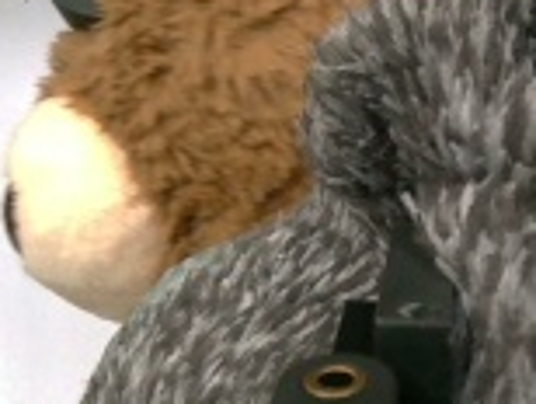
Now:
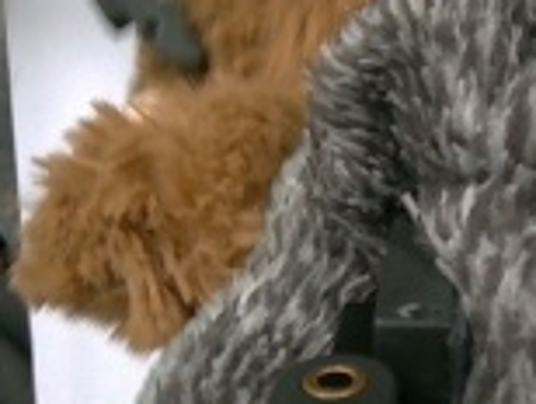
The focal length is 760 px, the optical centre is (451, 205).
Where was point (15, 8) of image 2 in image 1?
out of view
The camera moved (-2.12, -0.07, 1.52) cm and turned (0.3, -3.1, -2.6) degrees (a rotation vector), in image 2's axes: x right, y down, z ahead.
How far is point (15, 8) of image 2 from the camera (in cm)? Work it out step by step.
Same point in image 1: out of view, so can't triangulate
Depth by eye ≈ 33.4 cm
